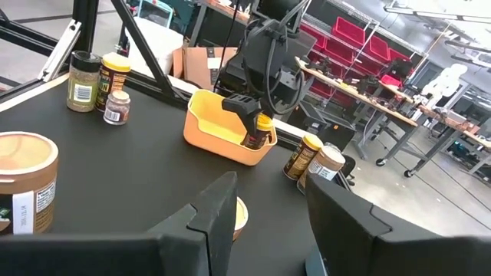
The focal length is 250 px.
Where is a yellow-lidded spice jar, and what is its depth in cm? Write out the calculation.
Position in the image: (309, 146)
Opposite edges: (287, 176), (316, 136)
Size in the image = √((316 - 287)² + (176 - 136)²) = 49 px
Actual size ≈ 11.8 cm
Distance = focal length · actual size / size in the image = 250 · 11.8 / 49 = 60.2 cm
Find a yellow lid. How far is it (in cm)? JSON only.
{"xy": [116, 62], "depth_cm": 46.3}
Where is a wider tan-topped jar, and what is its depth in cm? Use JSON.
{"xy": [28, 149], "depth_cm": 22.7}
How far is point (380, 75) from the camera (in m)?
3.861
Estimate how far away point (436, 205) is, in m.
3.252
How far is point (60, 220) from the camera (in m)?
0.295
